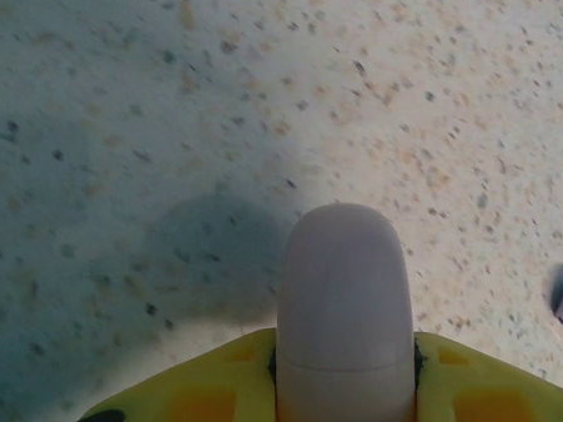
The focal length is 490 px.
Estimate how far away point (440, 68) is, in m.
0.143
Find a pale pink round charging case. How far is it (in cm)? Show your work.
Position in the image: (345, 294)
Endpoints: (276, 342), (415, 342)
Apparent size = 415 - 276 = 139 px
True size ≈ 2.2 cm
Distance from the camera = focal length × true size / apparent size = 490 × 2.2 / 139 = 7.8 cm
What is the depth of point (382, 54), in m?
0.132
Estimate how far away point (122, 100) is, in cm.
9.5
